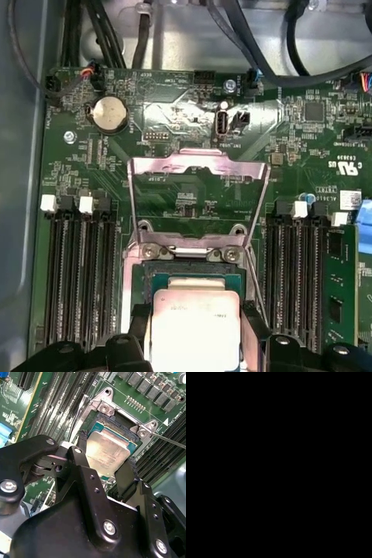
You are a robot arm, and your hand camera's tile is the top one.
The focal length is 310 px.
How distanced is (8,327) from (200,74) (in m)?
0.17

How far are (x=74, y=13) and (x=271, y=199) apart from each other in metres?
0.18

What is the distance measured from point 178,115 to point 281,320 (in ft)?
0.44

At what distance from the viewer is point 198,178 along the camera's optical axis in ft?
0.60

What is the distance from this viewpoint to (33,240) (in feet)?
0.57

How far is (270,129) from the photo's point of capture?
0.611 ft

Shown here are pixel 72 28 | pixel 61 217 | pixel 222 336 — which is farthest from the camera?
pixel 72 28

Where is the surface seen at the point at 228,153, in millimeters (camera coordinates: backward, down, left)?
(-184, -20, -25)

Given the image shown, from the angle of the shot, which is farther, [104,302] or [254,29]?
[254,29]

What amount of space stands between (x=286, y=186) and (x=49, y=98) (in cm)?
14.7

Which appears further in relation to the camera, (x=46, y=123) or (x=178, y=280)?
(x=46, y=123)

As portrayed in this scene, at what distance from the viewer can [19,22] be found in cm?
15.3

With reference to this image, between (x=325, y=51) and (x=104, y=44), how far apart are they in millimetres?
146

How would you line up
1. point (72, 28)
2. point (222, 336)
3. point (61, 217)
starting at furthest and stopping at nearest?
1. point (72, 28)
2. point (61, 217)
3. point (222, 336)

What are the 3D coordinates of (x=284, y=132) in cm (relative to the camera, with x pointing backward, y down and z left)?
(-18.7, -3.2, -5.9)

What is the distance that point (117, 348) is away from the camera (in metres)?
0.10

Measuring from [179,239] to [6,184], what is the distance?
3.71 inches

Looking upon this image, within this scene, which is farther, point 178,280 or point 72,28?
point 72,28

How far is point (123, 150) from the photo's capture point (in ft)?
0.60

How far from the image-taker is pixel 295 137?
187 mm

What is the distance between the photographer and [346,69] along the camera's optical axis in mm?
181

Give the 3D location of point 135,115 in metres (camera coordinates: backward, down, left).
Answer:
(-0.184, -0.043, 0.031)

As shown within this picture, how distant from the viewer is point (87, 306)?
17.2cm
